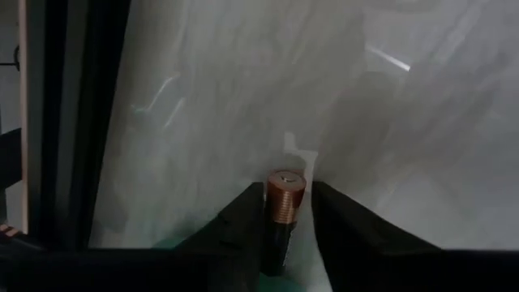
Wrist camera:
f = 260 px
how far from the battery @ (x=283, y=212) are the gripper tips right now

about 0.015 meters

